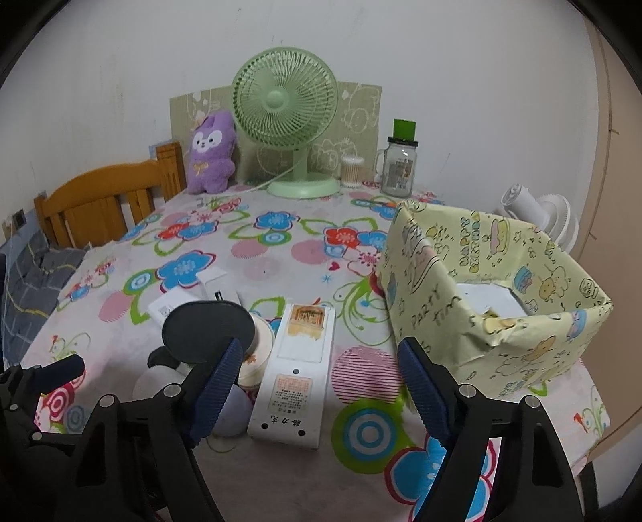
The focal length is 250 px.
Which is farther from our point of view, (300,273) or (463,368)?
(300,273)

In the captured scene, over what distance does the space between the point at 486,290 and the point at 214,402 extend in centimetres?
29.8

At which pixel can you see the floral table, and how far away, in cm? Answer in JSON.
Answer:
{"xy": [281, 257], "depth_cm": 31.4}

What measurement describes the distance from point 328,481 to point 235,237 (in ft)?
1.103

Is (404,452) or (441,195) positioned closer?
(404,452)

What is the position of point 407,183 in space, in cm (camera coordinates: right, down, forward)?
(20.2, -21.1, 51.5)

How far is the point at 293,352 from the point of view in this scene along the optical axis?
174 mm

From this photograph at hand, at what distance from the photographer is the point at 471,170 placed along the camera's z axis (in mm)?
618

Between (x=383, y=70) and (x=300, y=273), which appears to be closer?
(x=300, y=273)

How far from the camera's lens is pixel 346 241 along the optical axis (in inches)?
14.03

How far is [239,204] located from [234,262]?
22.9cm

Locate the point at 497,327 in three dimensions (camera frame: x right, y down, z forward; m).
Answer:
(0.080, 0.023, 0.089)

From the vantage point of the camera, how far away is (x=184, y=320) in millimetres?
171

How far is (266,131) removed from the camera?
1.326ft

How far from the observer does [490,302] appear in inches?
9.23

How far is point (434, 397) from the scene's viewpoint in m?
0.072

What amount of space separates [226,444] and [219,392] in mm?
86

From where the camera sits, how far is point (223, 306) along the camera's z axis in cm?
18.9
